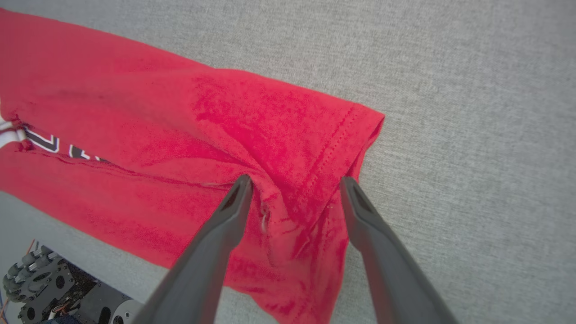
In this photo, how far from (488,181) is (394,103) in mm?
65

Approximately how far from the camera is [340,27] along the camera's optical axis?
13.8 cm

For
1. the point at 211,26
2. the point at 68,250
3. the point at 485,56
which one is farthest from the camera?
the point at 68,250

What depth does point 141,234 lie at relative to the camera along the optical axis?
0.497 feet

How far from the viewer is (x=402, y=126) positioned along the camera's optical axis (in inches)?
4.95

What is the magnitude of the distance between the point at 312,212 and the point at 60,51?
24.6 cm

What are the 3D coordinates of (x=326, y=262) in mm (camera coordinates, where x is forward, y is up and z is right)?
(123, -57, 22)

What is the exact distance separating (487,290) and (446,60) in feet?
0.422

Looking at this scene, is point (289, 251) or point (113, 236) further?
point (113, 236)

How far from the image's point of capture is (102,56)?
0.166 metres

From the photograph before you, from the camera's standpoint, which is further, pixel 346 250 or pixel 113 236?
pixel 113 236

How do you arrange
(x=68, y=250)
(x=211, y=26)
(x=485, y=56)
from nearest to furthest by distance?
(x=485, y=56) < (x=211, y=26) < (x=68, y=250)

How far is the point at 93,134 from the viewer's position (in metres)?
0.162

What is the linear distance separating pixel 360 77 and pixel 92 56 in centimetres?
20.4

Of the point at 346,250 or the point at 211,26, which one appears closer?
the point at 346,250

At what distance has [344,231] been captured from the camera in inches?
4.76

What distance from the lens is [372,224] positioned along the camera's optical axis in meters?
0.077

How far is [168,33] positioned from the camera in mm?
162

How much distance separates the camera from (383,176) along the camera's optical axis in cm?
12.5

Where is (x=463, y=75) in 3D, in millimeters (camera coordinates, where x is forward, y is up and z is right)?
(123, 49, 100)

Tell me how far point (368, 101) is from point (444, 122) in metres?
0.043

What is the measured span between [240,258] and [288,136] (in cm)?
7.9

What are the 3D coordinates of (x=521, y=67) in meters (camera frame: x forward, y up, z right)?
(0.118, 0.053, 0.133)
